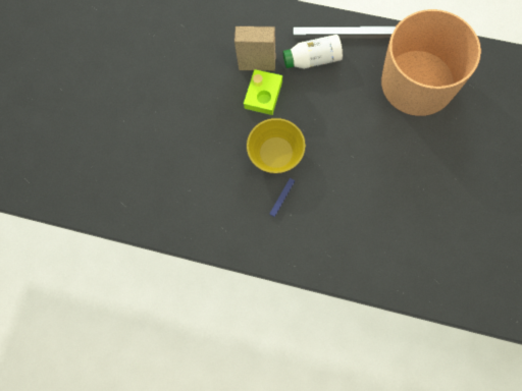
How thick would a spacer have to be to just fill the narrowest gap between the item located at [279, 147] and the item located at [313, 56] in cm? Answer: 10.4 cm.
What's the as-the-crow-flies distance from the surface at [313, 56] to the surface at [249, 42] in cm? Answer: 11.8 cm.
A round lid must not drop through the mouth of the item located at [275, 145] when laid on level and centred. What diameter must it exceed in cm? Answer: 8.8 cm.
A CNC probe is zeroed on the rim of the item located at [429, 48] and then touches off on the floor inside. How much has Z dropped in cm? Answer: 10.8 cm.
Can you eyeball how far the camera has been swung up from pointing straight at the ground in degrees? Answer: 16°.
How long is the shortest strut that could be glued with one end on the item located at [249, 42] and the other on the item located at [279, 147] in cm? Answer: 10.7 cm.
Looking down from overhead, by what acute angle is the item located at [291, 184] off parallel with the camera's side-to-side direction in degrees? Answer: 61°.
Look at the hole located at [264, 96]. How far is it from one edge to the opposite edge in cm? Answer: 2.5 cm.
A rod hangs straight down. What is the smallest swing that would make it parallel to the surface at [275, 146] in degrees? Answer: 90°.
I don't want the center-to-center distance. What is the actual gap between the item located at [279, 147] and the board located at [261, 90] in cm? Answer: 2.9 cm.
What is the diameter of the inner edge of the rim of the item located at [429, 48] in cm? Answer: 13.0 cm.
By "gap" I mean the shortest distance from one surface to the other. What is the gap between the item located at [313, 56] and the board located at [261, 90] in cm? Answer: 1.6 cm.
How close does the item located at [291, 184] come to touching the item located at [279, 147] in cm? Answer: 1.7 cm.
